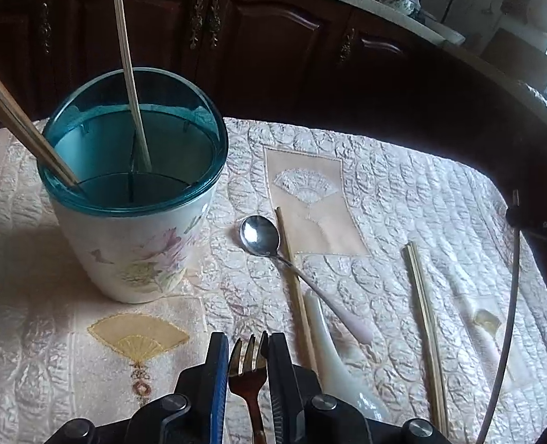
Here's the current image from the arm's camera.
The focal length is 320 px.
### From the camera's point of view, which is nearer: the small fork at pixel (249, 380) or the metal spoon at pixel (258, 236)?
small fork

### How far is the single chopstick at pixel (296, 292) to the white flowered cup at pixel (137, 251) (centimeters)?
14.9

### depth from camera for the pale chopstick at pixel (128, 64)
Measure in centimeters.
19.2

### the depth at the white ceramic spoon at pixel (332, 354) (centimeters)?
23.9

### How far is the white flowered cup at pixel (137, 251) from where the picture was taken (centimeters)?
17.2

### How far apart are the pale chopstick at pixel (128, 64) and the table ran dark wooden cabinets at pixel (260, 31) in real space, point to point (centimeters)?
72.3

